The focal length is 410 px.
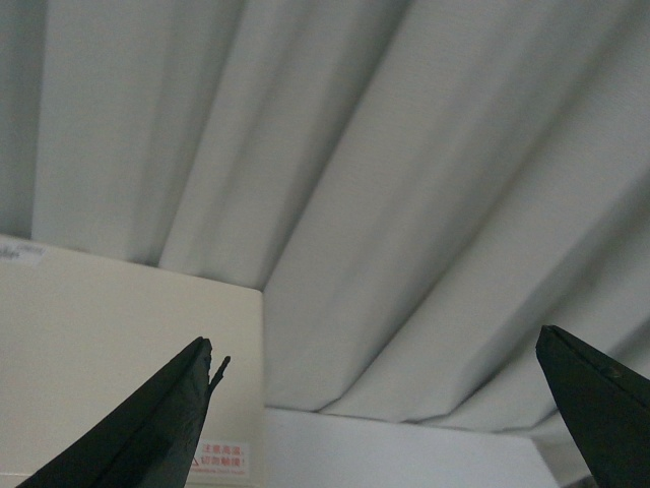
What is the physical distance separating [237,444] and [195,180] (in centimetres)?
19.1

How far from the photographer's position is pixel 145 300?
331 millimetres

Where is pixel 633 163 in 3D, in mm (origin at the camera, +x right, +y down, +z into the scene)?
(242, -67, 315)

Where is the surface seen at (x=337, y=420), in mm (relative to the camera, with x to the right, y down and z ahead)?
(17, 241, 566)

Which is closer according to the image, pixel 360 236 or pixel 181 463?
pixel 181 463

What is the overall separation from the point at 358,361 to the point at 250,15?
37.7cm

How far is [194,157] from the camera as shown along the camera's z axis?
1.018 feet

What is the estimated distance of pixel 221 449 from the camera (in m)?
0.254

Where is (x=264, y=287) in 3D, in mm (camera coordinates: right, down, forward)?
(-61, 38, 404)

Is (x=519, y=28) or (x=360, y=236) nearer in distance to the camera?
(x=519, y=28)

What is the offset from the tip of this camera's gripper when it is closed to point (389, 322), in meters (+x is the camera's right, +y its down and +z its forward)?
(0.063, 0.060, 0.351)

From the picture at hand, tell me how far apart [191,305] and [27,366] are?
0.123 m

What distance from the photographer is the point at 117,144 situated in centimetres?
28.7

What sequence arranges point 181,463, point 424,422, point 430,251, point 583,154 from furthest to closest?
1. point 424,422
2. point 430,251
3. point 583,154
4. point 181,463

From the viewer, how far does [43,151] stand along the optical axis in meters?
0.286

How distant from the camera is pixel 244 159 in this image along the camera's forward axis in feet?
1.022

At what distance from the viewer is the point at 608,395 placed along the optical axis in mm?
78

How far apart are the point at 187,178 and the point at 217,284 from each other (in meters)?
0.109

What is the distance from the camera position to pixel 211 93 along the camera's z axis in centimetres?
28.7

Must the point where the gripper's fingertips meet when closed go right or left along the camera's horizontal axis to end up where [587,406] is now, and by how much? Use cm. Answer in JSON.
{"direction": "right", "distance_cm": 4.7}

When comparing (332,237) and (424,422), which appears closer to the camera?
(332,237)

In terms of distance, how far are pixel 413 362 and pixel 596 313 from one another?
0.203 m

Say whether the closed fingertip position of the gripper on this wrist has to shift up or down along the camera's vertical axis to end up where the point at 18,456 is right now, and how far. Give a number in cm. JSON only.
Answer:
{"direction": "down", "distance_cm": 8.7}

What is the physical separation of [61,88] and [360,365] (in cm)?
39.7

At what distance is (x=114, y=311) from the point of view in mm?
311

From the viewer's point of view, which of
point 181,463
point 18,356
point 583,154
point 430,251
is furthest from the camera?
point 430,251

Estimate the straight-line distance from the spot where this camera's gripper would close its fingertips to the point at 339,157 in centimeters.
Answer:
23.6
